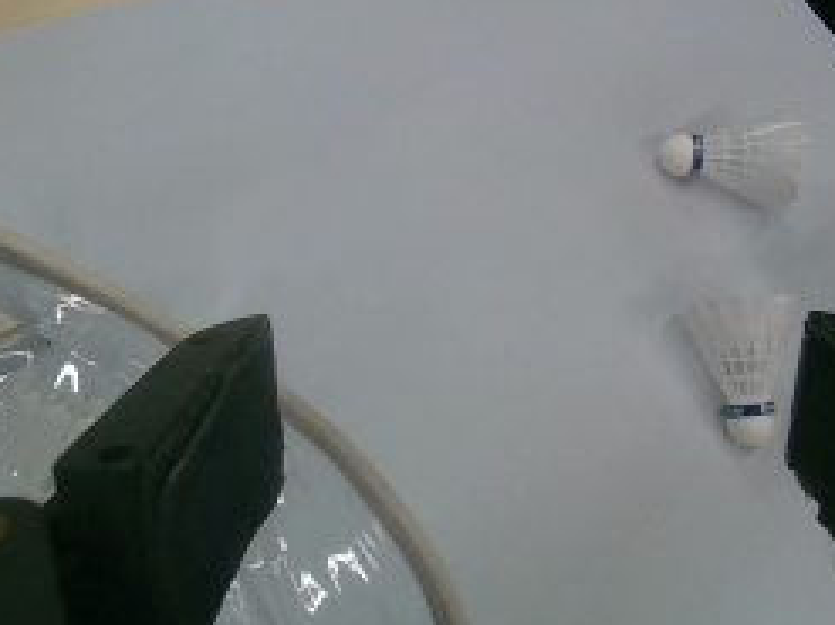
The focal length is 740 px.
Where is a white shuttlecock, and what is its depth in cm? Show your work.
Position in the image: (738, 326)
Endpoints: (740, 295), (740, 444)
Apparent size = 444 − 295 = 149 px
Real size ≈ 8.0 cm
Depth = focal length × real size ÷ apparent size = 740 × 8.0 ÷ 149 = 39.7 cm
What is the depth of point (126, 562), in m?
0.063
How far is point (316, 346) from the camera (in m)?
0.346
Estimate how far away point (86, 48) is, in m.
0.361
